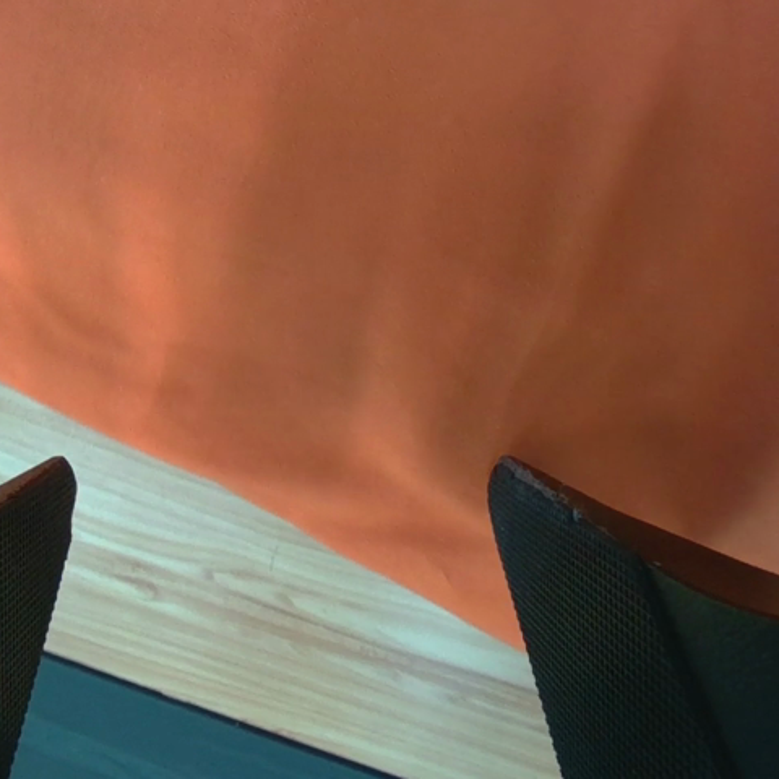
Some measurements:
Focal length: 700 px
(1) The orange t-shirt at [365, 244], relative to the gripper: left side or right side?
Solution: Right.
(2) Going 2 inches along the direction the fingers point: short of the orange t-shirt still? True or false?
Solution: False.
